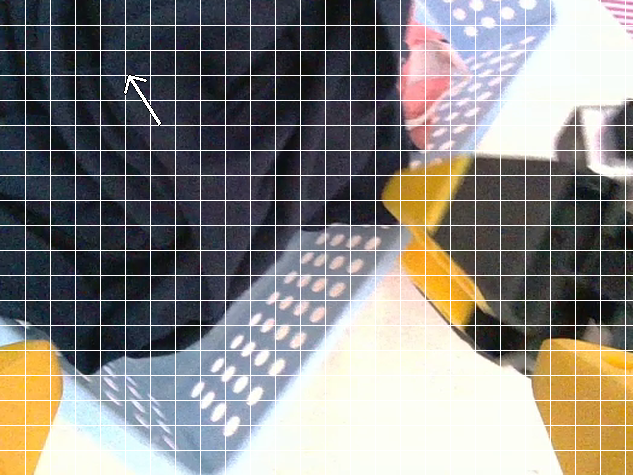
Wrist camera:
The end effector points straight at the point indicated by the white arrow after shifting 4.9 cm left and 4.0 cm up.
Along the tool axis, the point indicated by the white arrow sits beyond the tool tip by 7.3 cm.
